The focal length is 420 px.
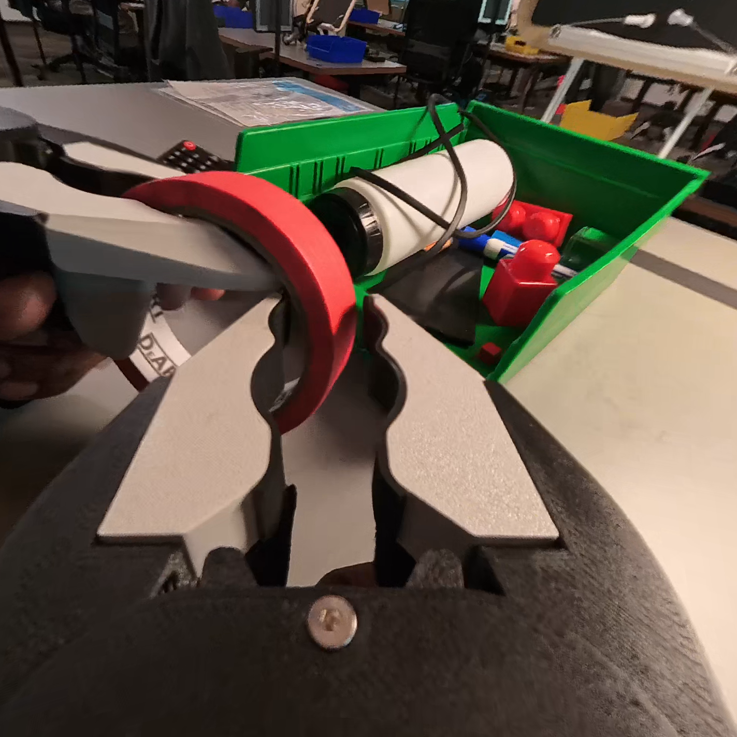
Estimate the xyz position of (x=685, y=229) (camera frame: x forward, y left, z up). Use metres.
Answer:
(0.528, -0.380, 0.171)

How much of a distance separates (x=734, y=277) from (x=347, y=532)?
48.6 cm

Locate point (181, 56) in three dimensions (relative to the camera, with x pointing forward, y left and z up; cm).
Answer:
(186.1, 92.4, 153.9)

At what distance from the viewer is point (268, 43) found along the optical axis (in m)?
2.240

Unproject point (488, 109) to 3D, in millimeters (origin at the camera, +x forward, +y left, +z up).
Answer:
(404, -116, 257)

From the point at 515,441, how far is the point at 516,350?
101 millimetres

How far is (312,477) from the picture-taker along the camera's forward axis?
8.02 inches

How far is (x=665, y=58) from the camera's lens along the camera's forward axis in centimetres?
43.1

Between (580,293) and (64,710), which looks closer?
(64,710)

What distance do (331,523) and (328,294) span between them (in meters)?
0.112

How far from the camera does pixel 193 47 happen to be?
1802 millimetres

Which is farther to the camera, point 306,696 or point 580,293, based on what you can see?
point 580,293

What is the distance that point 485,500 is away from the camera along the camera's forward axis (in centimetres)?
7.4

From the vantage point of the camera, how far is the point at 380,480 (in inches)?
3.07

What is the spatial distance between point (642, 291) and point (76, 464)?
0.449 m

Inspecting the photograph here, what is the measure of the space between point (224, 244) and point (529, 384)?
0.729 feet

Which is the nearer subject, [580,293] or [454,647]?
[454,647]

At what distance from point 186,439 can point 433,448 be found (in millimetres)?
47

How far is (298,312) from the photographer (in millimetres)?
127

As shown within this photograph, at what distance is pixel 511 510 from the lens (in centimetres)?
7.3

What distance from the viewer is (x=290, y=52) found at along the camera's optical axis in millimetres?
2214
